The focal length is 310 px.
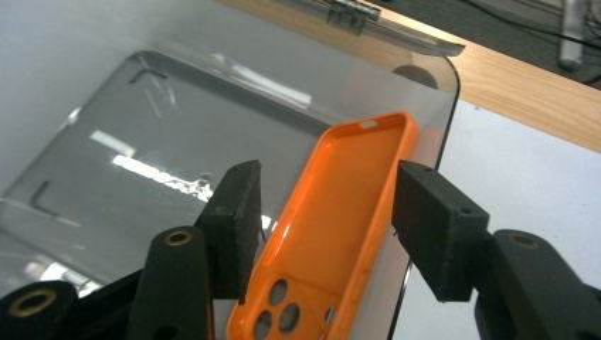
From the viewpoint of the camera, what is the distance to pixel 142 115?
0.230m

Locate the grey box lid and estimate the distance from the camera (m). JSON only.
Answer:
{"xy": [141, 142], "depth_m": 0.222}

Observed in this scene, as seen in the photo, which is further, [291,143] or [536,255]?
[291,143]

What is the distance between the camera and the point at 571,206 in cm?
23.5

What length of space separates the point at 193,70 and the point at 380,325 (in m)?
0.227

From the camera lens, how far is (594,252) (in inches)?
8.75

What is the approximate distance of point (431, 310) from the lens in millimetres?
198

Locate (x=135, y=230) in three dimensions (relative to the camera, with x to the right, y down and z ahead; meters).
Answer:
(-0.106, 0.039, 0.198)

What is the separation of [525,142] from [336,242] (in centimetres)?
19.1

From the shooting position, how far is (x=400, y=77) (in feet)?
0.880

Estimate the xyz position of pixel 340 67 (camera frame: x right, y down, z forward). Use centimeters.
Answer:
(3.5, -8.8, 26.6)

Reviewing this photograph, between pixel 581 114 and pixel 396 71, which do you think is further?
pixel 581 114

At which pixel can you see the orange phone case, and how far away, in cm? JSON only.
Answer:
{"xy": [333, 234], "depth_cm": 18.8}

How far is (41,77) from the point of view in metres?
0.237

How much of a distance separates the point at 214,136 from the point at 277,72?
0.252 feet

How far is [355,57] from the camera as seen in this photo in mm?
272

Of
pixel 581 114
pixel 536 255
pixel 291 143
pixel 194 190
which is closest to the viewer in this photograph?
pixel 536 255

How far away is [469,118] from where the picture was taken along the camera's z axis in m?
0.259

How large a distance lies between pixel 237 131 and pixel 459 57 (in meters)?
0.240
